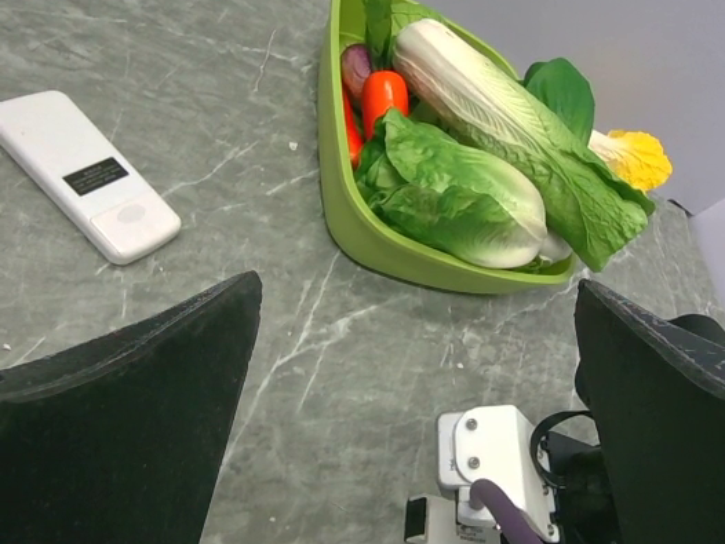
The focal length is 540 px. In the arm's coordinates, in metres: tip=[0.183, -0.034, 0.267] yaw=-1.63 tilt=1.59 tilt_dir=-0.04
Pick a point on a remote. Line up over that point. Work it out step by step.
Remote: pixel (47, 135)
Going straight down, the gripper lands at: (157, 489)
Offset right in the image ~ -0.144 m
Offset up in the image ~ 0.191 m
Image right, in the arm's axes = (cos(yaw), sin(yaw)) = (cos(-1.63), sin(-1.63)) = (-0.059, -0.998)
Image up, in the arm's axes = (-sin(yaw), cos(yaw)) = (0.998, -0.059)
Move = offset right * image right + offset up * image up = -0.144 * (-0.059, -0.998) + 0.191 * (0.998, -0.059) = (0.199, 0.132) m
New position = tip + move = (0.183, -0.034) + (0.199, 0.132) = (0.382, 0.098) m
Distance to move = sqrt(0.199**2 + 0.132**2) = 0.239 m
Lined up already (within 0.02 m)? 0.239 >= 0.02, so no
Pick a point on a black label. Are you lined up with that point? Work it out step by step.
Black label: pixel (108, 170)
Going straight down, the gripper lands at: (157, 489)
Offset right in the image ~ -0.102 m
Offset up in the image ~ 0.183 m
Image right, in the arm's axes = (cos(yaw), sin(yaw)) = (cos(-1.63), sin(-1.63)) = (-0.059, -0.998)
Image up, in the arm's axes = (-sin(yaw), cos(yaw)) = (0.998, -0.059)
Move = offset right * image right + offset up * image up = -0.102 * (-0.059, -0.998) + 0.183 * (0.998, -0.059) = (0.189, 0.091) m
New position = tip + move = (0.183, -0.034) + (0.189, 0.091) = (0.372, 0.057) m
Distance to move = sqrt(0.189**2 + 0.091**2) = 0.210 m
Lined up (within 0.02 m)? 0.210 >= 0.02, so no
